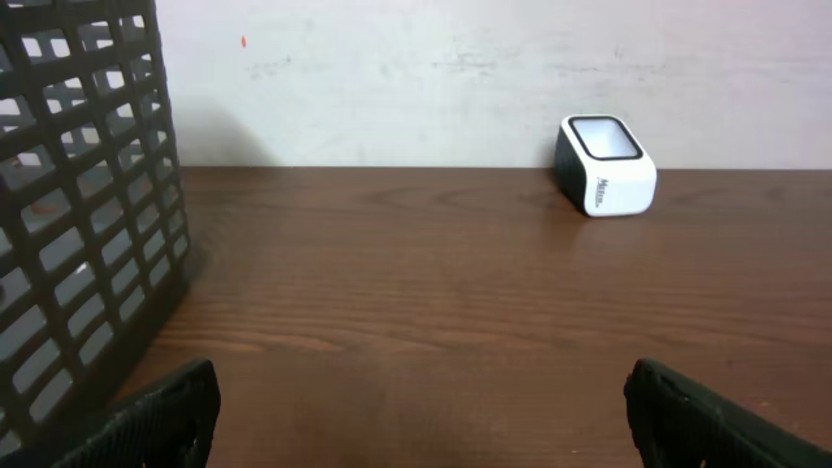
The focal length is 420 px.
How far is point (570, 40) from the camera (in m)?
0.536
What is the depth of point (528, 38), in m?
0.533
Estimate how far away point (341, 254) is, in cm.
42.8
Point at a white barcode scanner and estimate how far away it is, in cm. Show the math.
Position in the image: (605, 168)
Edge pixels: (555, 166), (654, 166)
Size in pixels = 654 - 555 = 99 px
True size ≈ 11.5 cm
Depth = focal length * true size / size in pixels = 420 * 11.5 / 99 = 48.8 cm
